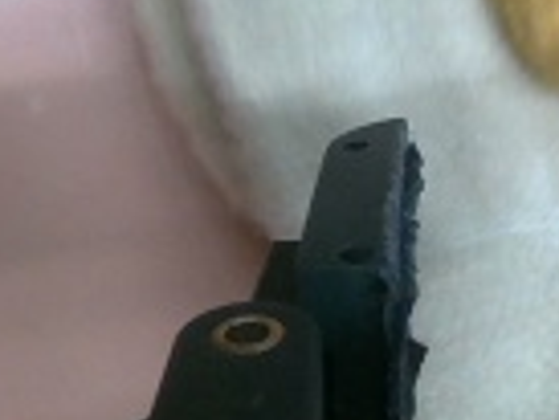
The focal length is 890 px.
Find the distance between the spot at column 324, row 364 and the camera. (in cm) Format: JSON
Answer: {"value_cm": 8}
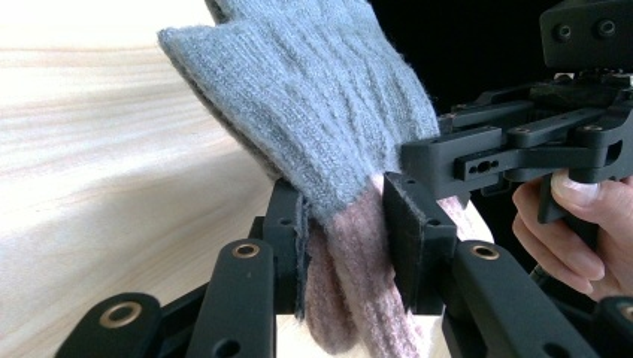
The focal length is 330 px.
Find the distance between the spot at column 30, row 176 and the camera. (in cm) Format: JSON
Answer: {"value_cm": 15}
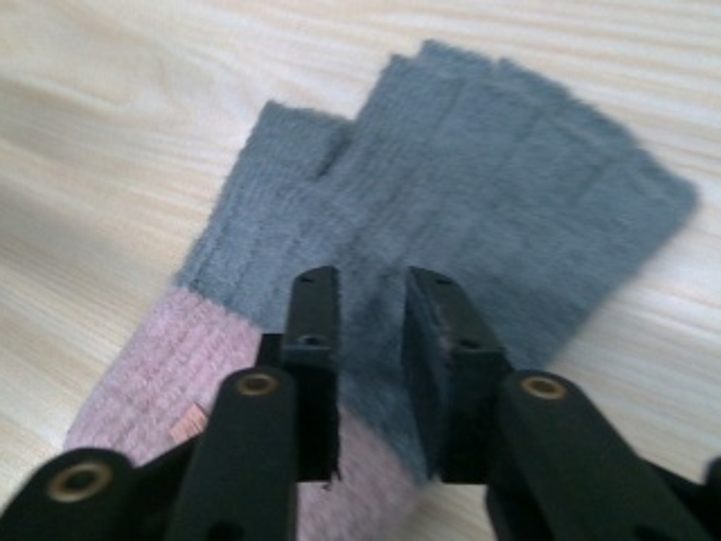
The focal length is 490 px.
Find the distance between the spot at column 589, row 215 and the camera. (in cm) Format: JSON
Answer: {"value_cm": 14}
